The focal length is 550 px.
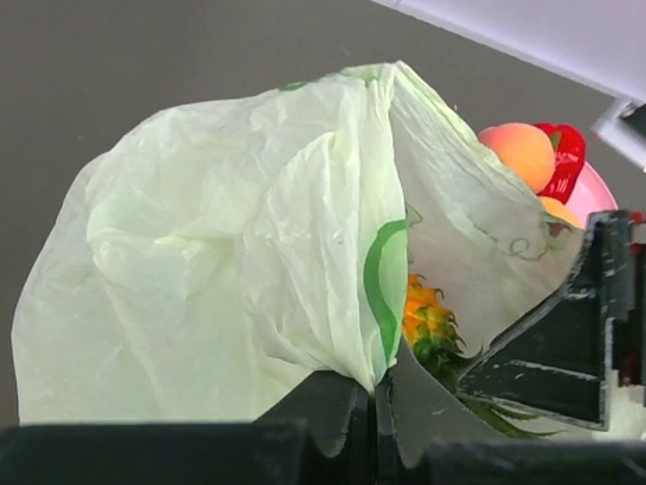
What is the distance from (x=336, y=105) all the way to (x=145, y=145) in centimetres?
7.3

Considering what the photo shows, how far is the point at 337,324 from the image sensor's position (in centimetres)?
11.0

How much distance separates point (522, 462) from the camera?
32mm

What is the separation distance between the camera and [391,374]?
10.3 centimetres

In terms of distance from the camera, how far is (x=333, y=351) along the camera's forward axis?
10.9cm

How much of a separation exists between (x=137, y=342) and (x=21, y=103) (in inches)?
13.15

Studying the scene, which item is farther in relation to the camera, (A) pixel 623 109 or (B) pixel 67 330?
(A) pixel 623 109

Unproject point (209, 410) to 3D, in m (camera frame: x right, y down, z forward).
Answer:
(-0.038, 0.057, 0.185)

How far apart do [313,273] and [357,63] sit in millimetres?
504

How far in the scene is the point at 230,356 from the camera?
18.2cm

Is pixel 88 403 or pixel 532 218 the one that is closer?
pixel 88 403

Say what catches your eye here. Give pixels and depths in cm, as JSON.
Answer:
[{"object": "red fruit", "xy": [563, 160], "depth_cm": 52.7}, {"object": "orange fruit", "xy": [517, 154], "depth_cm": 48.2}, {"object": "plastic bag", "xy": [195, 245], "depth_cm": 18.2}, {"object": "pink plate", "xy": [596, 191], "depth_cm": 59.9}]

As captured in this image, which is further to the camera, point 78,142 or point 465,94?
point 465,94

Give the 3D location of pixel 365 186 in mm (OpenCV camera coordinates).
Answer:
(10, -13, 129)

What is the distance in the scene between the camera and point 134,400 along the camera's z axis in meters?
0.192

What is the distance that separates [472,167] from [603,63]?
2.009 feet

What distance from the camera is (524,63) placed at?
26.94 inches

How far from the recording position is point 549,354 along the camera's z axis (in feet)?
0.841
